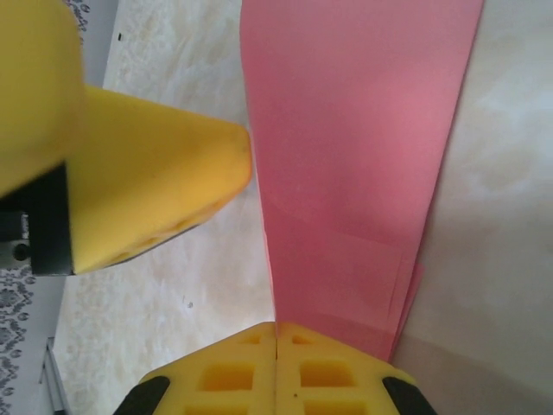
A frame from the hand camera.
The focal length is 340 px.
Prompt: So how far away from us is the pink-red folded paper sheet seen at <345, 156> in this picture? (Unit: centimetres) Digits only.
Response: 11.6

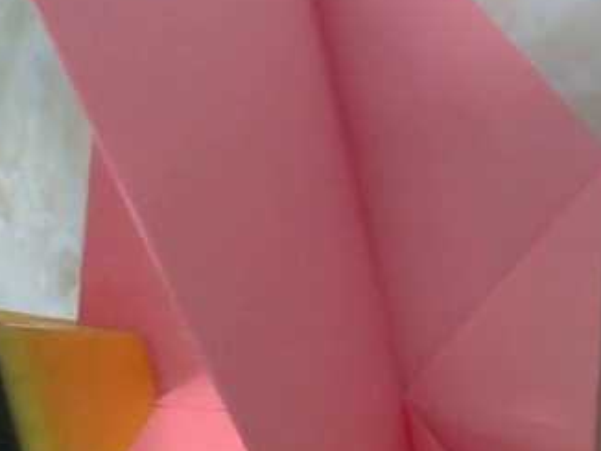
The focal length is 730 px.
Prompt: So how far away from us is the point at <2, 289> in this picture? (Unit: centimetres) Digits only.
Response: 27.2

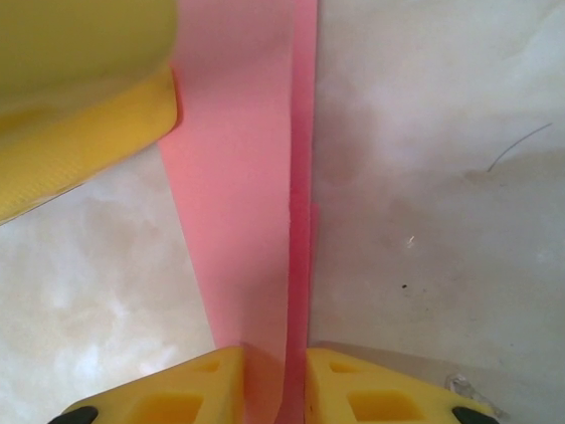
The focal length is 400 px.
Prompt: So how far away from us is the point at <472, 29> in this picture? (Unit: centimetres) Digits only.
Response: 8.4

